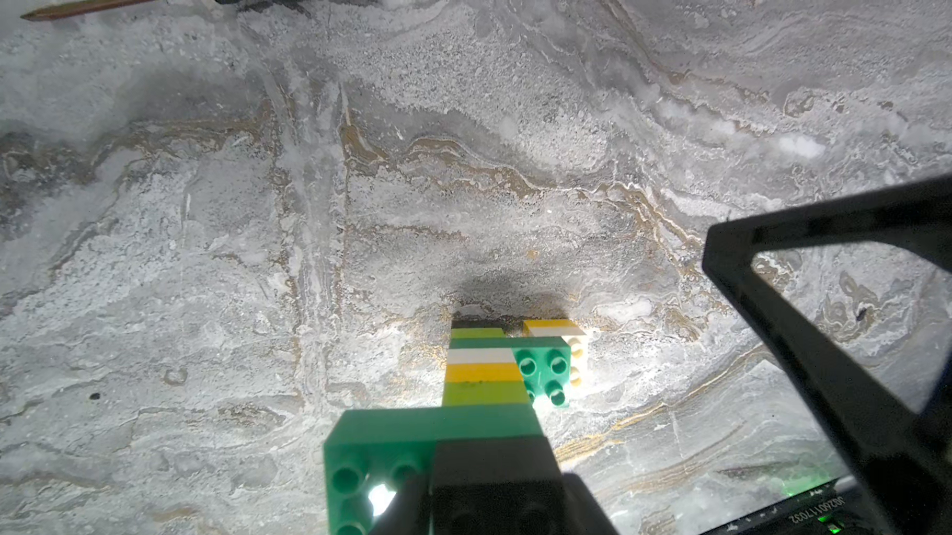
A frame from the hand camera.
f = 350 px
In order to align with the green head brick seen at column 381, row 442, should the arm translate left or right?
left
